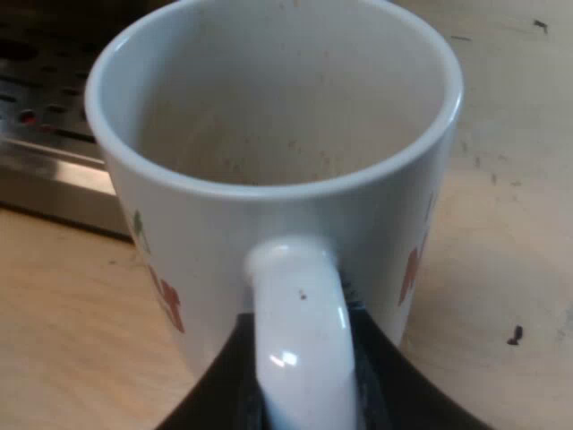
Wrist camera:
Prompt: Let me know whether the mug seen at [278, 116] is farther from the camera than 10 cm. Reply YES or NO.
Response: YES

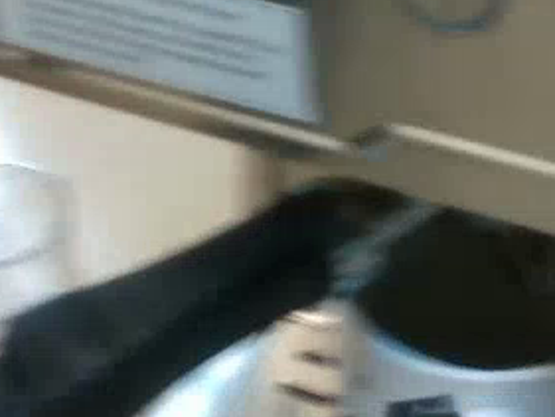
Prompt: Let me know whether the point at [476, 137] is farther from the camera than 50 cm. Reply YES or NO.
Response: NO

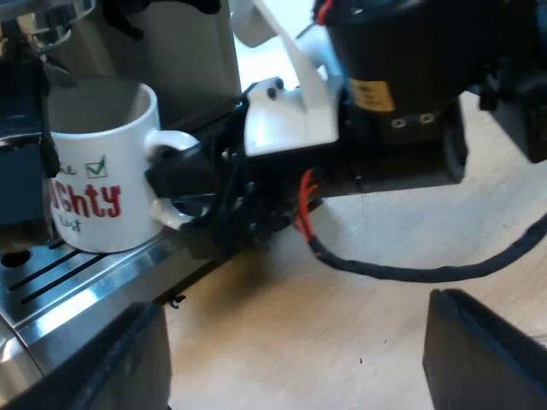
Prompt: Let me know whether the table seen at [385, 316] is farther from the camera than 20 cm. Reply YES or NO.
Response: YES

